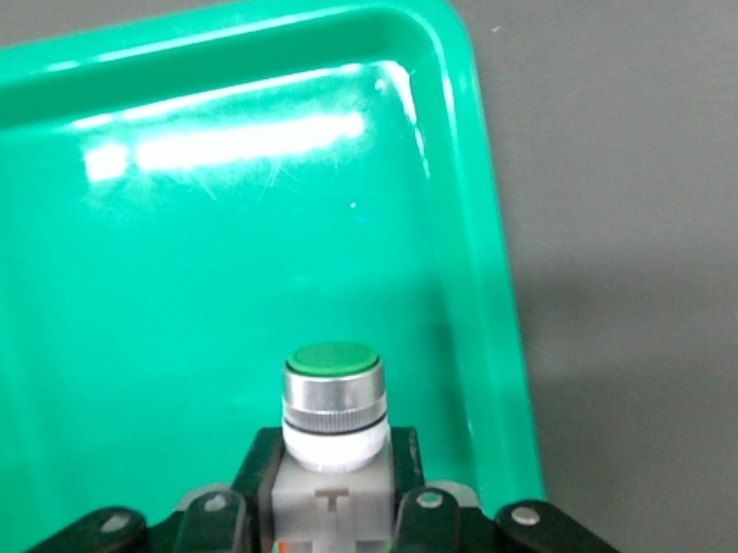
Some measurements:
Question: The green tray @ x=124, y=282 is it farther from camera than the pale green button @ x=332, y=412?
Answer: yes

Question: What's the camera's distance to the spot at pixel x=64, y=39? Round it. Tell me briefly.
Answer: The spot at pixel x=64, y=39 lies at roughly 22 centimeters from the camera.

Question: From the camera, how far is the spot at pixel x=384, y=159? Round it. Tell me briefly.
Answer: From the lens, the spot at pixel x=384, y=159 is about 25 centimeters away.

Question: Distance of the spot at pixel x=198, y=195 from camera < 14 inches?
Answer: yes

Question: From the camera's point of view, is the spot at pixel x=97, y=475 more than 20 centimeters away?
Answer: yes

